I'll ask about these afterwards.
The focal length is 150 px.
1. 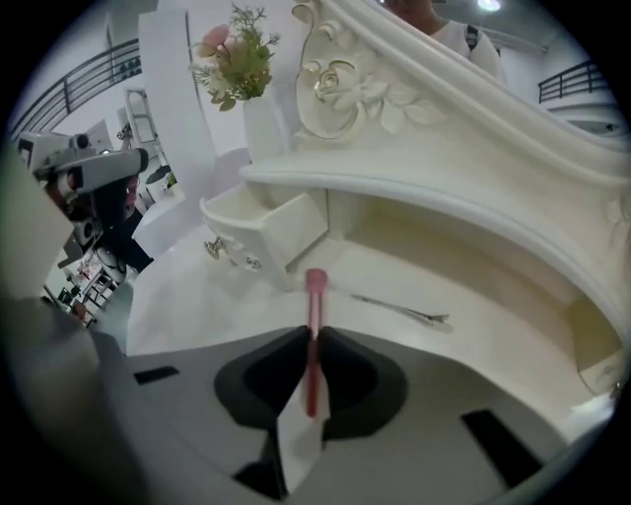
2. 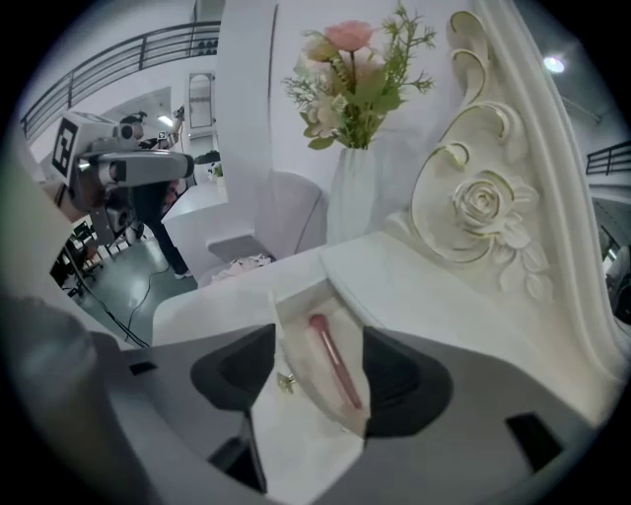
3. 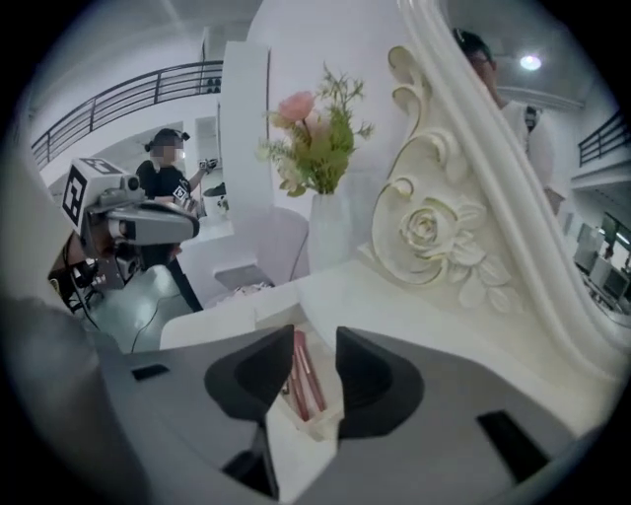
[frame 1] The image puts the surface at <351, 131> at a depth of 17.2 centimetres.
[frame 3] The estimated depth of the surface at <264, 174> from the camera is 71.9 centimetres.
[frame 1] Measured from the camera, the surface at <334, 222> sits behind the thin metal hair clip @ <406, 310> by 6.1 centimetres.
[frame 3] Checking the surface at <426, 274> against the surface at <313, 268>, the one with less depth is the surface at <426, 274>.
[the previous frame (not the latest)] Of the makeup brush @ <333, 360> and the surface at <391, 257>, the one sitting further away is the surface at <391, 257>.
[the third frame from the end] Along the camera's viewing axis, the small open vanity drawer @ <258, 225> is 9.3 centimetres out.
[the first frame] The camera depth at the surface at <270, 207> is 23.8 centimetres.
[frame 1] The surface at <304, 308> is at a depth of 12.8 centimetres.
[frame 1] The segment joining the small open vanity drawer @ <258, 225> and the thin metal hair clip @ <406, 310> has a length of 13.3 centimetres.
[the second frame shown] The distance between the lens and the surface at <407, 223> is 18.8 centimetres.
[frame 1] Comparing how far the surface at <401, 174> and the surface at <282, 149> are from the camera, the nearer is the surface at <401, 174>.
